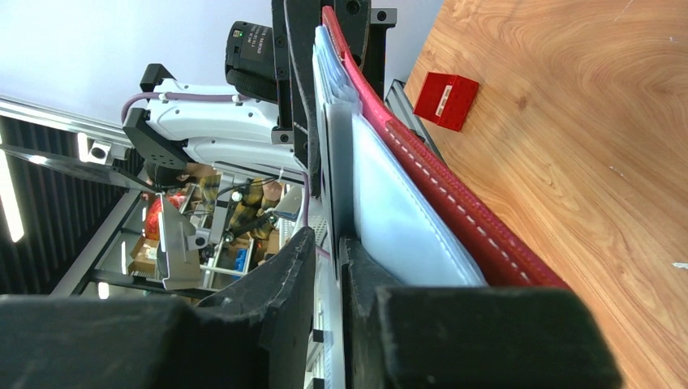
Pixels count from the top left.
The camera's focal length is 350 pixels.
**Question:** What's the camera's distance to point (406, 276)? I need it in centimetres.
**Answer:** about 9.3 centimetres

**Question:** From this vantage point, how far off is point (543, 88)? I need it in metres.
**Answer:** about 0.321 metres

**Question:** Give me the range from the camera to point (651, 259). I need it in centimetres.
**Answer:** about 20.4 centimetres

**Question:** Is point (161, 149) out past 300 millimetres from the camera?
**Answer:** yes

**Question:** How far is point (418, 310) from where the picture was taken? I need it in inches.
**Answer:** about 1.3 inches

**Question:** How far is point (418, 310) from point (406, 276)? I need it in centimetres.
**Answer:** about 6.1 centimetres

